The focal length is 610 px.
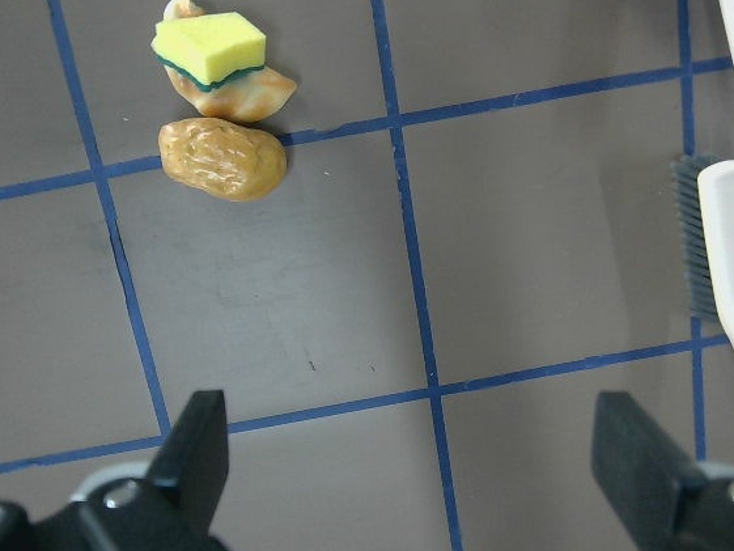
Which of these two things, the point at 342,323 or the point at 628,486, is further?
the point at 342,323

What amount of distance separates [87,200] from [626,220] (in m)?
0.45

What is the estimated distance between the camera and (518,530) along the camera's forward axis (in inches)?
21.55

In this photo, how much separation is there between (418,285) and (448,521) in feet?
0.70

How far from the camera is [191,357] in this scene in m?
0.51

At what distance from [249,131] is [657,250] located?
1.163ft

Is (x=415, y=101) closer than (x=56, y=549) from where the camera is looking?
No

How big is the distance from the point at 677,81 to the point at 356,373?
36.2cm

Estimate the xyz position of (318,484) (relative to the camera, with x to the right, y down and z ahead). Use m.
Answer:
(-0.042, 0.182, 0.530)

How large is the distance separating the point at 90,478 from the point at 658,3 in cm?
60.7

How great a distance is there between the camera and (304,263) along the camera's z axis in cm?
50.2

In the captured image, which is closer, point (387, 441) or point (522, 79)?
point (522, 79)

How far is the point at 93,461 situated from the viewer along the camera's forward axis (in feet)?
1.69

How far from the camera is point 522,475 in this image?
1.773 feet

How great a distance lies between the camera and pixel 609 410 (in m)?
0.13

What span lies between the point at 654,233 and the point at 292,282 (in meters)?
0.31

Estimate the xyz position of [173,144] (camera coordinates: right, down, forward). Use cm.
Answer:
(-13.9, -9.4, 43.0)

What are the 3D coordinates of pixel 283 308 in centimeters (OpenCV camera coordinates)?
(-7.0, 2.7, 50.6)

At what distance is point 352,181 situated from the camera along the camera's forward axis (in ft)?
1.62

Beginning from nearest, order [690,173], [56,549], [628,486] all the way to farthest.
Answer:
1. [56,549]
2. [628,486]
3. [690,173]

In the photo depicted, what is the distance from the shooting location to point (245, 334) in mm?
507

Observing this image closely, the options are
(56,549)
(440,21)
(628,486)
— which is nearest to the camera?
(56,549)

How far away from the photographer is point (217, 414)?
135 mm
